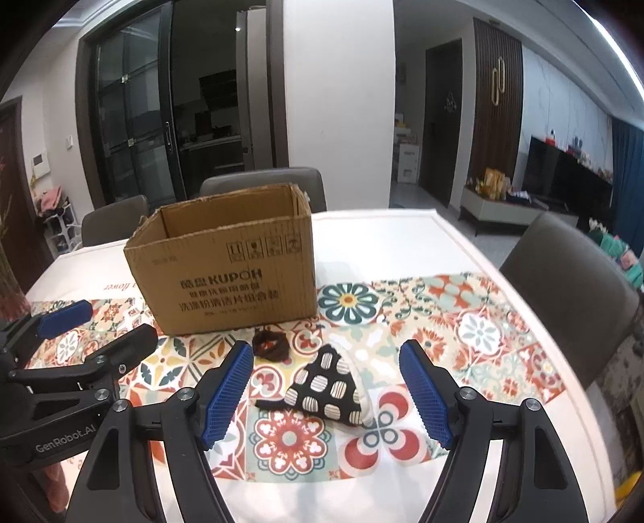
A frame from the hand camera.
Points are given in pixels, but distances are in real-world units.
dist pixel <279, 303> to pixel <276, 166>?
120.0 cm

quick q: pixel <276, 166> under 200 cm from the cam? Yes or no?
yes

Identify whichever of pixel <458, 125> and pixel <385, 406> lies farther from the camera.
pixel <458, 125>

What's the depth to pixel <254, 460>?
18.8 cm

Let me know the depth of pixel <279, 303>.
31.2 cm

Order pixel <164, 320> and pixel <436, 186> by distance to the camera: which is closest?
pixel <164, 320>

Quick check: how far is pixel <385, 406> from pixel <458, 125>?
290.1 cm

